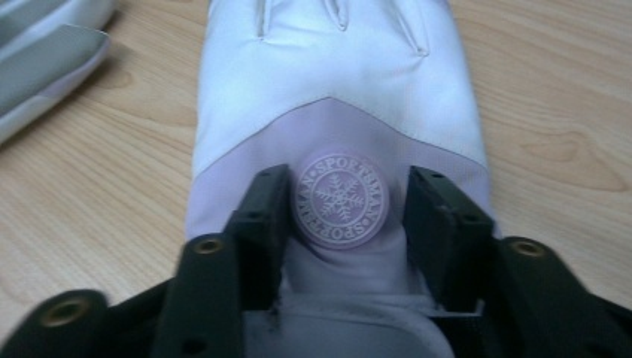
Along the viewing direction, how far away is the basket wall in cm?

Not in view

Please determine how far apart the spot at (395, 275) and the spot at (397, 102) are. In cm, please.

About 5.3 centimeters

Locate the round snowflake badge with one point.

(342, 200)

